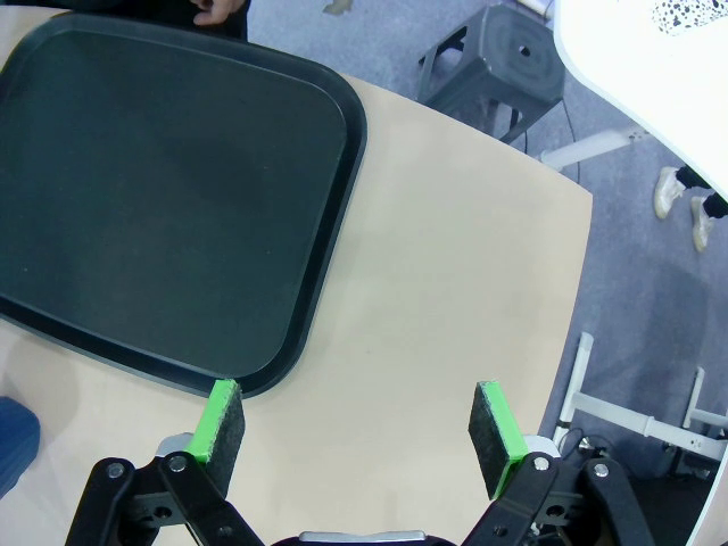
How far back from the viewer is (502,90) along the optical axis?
924 millimetres

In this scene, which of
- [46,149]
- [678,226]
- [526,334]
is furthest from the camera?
[678,226]

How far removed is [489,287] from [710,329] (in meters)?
2.147

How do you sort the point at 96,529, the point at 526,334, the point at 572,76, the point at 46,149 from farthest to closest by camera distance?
the point at 572,76, the point at 526,334, the point at 46,149, the point at 96,529

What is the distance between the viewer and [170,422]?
0.285 meters

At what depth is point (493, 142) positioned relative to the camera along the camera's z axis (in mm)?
350

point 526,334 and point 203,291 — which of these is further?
point 526,334

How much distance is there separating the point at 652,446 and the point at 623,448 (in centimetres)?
24.4

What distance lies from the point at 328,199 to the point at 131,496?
0.848 ft

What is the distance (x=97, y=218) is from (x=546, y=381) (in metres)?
0.419

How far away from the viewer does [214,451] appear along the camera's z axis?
0.104 m

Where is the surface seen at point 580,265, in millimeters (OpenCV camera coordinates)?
(217, -16, 375)

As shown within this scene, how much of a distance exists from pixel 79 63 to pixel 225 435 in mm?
340

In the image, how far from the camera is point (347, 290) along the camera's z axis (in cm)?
31.9

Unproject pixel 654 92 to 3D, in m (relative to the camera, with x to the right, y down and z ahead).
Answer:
(0.391, -0.255, 0.414)

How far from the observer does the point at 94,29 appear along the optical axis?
25.5cm

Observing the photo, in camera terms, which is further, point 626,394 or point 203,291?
point 626,394

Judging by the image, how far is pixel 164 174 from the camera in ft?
0.919

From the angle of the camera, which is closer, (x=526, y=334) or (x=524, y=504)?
(x=524, y=504)

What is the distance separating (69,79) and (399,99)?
29.1 centimetres

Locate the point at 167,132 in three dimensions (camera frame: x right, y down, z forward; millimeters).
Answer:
(-152, -116, 280)

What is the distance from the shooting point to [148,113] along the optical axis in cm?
27.5

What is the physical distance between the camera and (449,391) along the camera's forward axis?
0.340 metres
